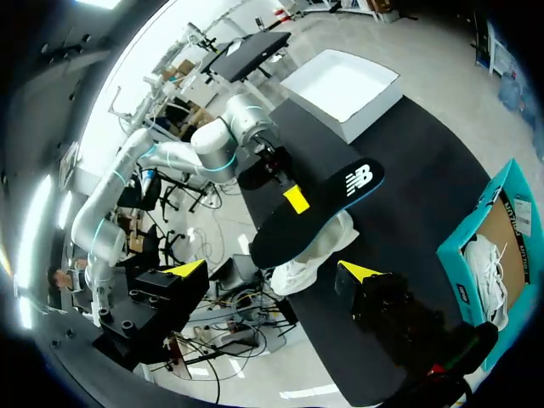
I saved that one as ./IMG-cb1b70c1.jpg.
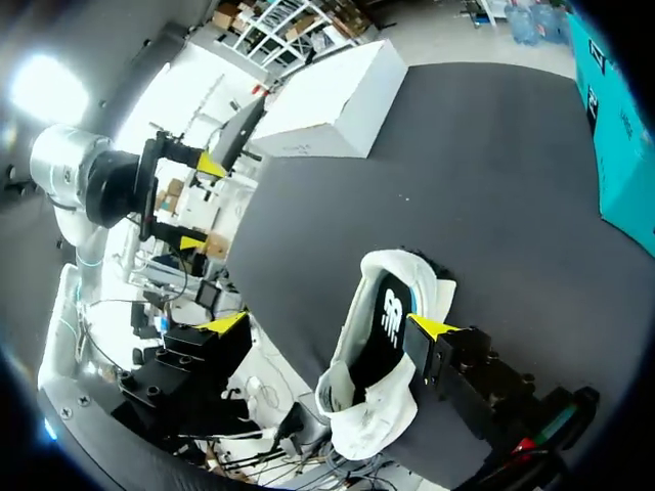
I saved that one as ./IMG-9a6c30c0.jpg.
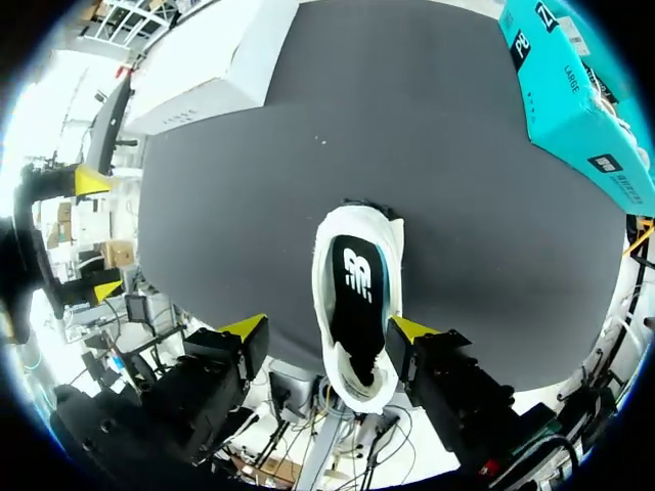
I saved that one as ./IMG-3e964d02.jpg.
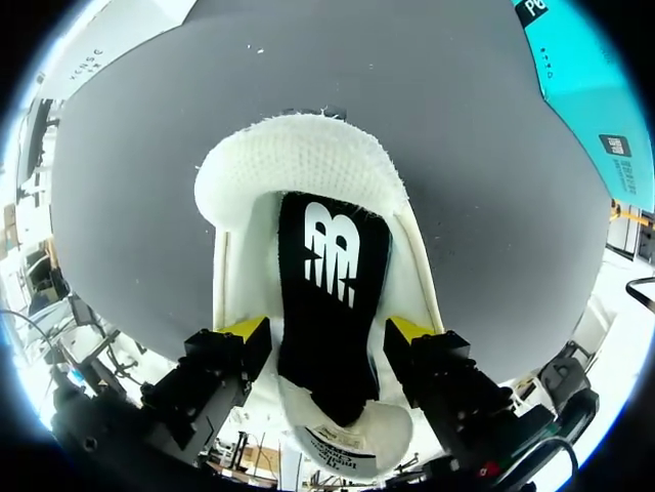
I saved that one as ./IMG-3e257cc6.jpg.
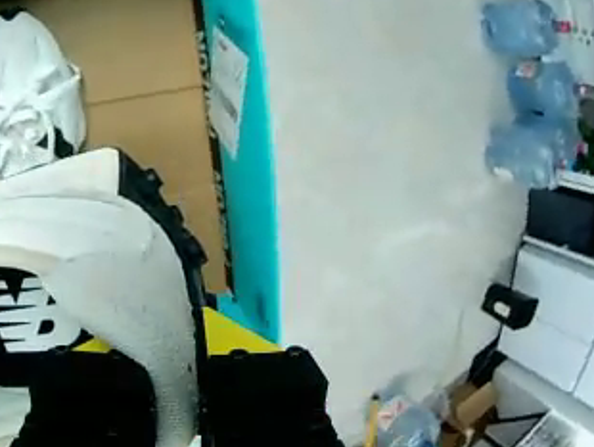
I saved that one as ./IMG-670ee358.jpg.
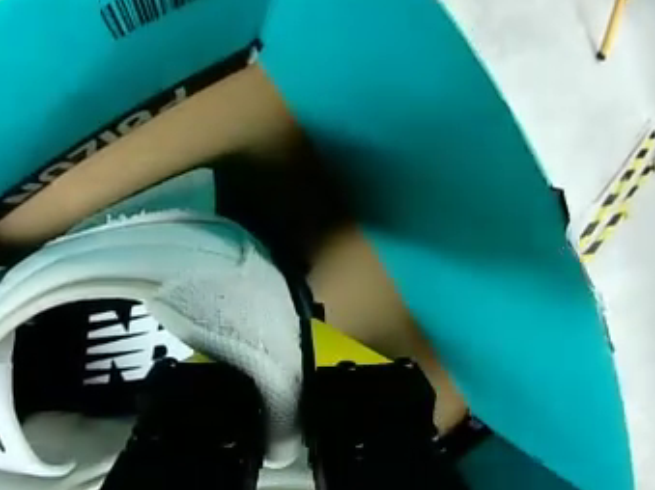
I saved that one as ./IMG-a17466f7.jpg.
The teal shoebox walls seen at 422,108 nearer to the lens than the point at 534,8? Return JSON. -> {"answer": true}
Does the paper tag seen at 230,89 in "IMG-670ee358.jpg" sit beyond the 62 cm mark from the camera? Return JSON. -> {"answer": false}
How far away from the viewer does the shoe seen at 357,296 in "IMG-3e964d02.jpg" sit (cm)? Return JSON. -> {"answer_cm": 21.8}
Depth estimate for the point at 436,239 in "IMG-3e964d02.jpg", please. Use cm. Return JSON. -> {"answer_cm": 23.8}
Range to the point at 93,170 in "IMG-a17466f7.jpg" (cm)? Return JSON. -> {"answer_cm": 19.5}
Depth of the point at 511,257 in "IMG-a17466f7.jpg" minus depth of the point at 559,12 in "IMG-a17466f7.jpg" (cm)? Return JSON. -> {"answer_cm": -16.0}
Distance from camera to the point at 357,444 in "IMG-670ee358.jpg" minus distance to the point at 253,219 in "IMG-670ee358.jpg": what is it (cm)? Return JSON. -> {"answer_cm": 191.9}
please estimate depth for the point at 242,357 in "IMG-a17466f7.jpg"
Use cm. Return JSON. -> {"answer_cm": 8.6}
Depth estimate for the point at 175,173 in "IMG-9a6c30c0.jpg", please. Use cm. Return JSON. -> {"answer_cm": 314.6}
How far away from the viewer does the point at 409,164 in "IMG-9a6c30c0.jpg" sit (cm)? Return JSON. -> {"answer_cm": 30.9}
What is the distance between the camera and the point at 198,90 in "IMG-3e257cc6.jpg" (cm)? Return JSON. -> {"answer_cm": 12.3}
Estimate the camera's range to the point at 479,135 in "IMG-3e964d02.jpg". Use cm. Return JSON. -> {"answer_cm": 20.3}
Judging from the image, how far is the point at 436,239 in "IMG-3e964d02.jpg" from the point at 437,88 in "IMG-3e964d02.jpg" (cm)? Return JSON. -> {"answer_cm": 20.5}
